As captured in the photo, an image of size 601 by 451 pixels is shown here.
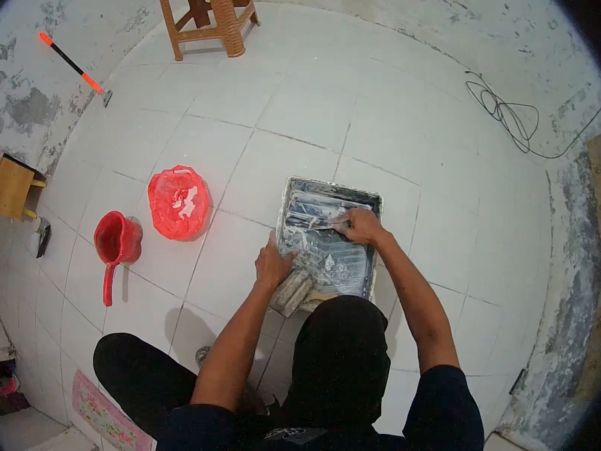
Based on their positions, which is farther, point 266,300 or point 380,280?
point 380,280

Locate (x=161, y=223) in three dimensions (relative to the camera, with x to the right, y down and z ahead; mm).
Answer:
(-387, -5, 565)

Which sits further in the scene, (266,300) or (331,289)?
(331,289)

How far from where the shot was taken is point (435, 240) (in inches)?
27.04

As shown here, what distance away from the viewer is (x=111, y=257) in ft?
1.62

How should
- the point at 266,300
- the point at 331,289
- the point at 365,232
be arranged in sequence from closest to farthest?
1. the point at 266,300
2. the point at 365,232
3. the point at 331,289

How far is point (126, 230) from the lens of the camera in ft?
1.74

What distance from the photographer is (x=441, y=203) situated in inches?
27.88

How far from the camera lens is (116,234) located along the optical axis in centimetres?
50.1

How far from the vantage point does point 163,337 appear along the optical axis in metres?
0.58

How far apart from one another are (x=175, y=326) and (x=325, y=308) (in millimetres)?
551

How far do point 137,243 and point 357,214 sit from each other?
66.5 cm

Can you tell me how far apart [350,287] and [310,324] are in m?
0.33

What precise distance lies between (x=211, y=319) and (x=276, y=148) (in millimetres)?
566

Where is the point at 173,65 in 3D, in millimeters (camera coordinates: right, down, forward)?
(-574, -757, 763)

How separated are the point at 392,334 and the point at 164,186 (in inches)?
33.53

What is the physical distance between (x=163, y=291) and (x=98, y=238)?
0.894 ft

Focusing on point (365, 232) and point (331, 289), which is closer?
point (365, 232)

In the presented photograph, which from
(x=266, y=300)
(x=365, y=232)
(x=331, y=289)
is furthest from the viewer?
(x=331, y=289)

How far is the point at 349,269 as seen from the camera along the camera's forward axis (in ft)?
2.01

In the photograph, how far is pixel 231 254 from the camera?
647 mm

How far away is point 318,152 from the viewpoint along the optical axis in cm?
71.9

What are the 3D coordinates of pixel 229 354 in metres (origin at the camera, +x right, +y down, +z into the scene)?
(-0.108, 0.206, 0.314)
